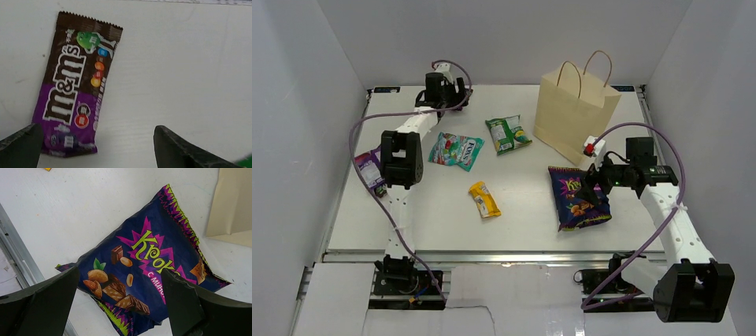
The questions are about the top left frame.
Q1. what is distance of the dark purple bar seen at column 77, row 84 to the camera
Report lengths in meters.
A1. about 0.198 m

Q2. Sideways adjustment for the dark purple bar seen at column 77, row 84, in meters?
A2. left: 0.019 m

